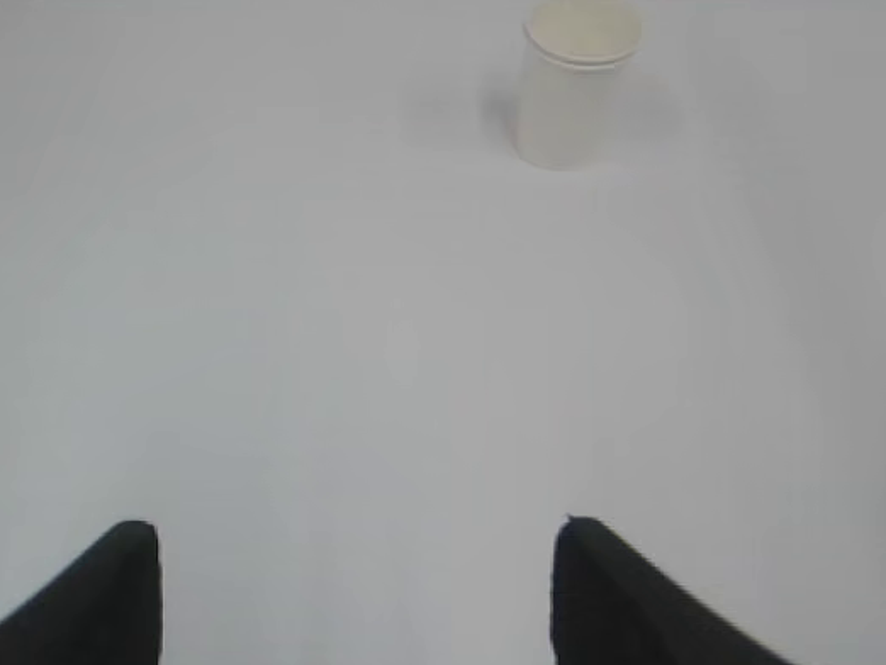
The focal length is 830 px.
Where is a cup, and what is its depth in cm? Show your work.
Pixel: (583, 34)
Endpoints: (522, 76), (613, 85)
Size in the image = sqrt((613 - 522)**2 + (85 - 76)**2) = 91 px
True size ~ 5.3 cm
Depth = focal length * true size / size in the image = 830 * 5.3 / 91 = 48.3 cm
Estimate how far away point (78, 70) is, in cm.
61.4
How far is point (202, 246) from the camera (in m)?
0.501
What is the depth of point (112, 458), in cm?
40.9
